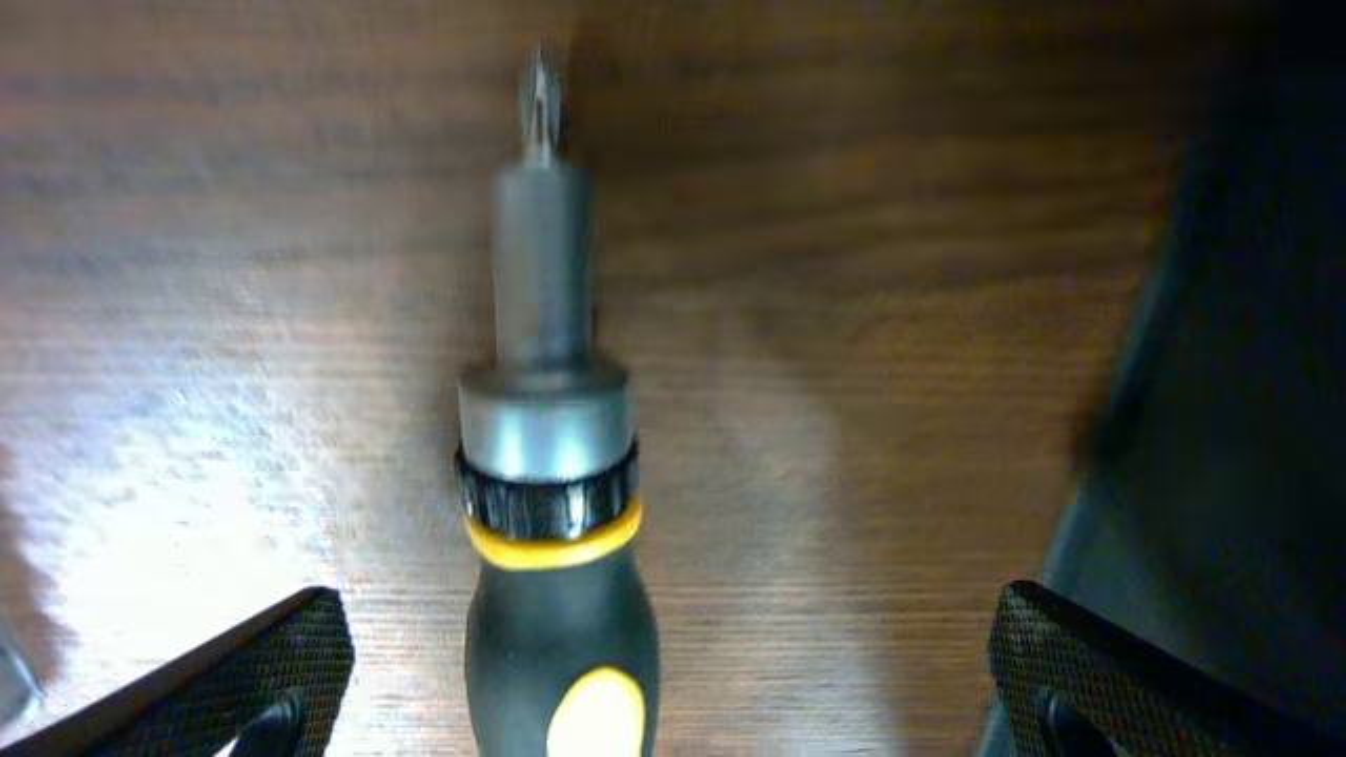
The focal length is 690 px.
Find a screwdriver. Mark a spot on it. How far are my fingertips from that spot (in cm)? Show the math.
Where the fingertips would meet: at (669, 621), depth ≈ 9.5 cm
Screwdriver: at (562, 638), depth ≈ 9.0 cm
Ahead = object depth - fingertip depth = 9.0 - 9.5 = -0.5 cm
Right of the fingertips ≈ -1.4 cm
Down from the fingertips ≈ 0.0 cm
Distance = sqrt(ahead^2 + right^2 + down^2) = sqrt((-0.5)^2 + (-1.4)^2 + 0.0^2) = 1.5 cm
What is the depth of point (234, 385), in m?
0.10
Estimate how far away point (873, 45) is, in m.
0.08
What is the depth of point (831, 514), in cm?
11.5
